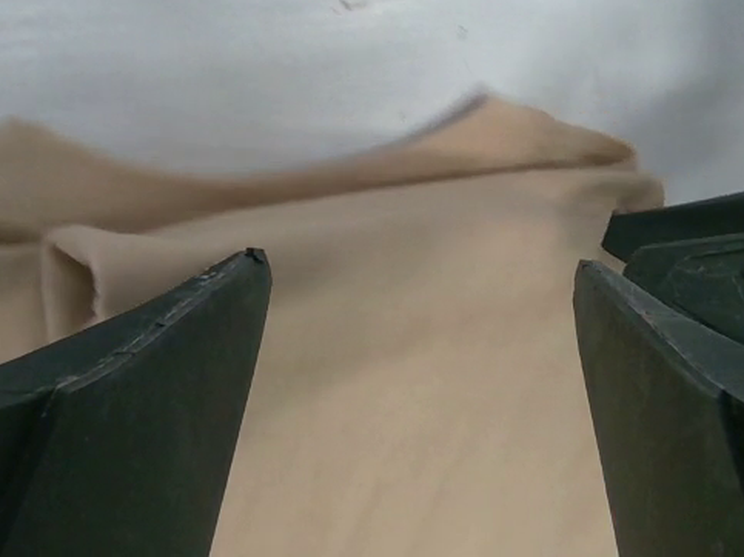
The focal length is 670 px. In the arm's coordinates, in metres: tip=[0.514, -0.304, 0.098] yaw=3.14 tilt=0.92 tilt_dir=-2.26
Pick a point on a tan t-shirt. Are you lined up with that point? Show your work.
Tan t-shirt: at (330, 219)
Spot straight below the gripper: (262, 205)
Offset right in the image ≈ 0.021 m
Offset up in the image ≈ -0.007 m
Image right, in the arm's axes = (cos(yaw), sin(yaw)) = (cos(3.14), sin(3.14)) = (-1.000, 0.002)
Image up, in the arm's axes = (-sin(yaw), cos(yaw)) = (-0.002, -1.000)
Move = offset right × image right + offset up × image up = 0.021 × (-1.000, 0.002) + (-0.007) × (-0.002, -1.000) = (-0.021, 0.007) m
Goal = tip + move = (0.514, -0.304) + (-0.021, 0.007) = (0.493, -0.297) m
Distance to move = √((-0.021)² + 0.007²) = 0.022 m
Lined up (within 0.02 m)? 0.022 ≥ 0.02, so no
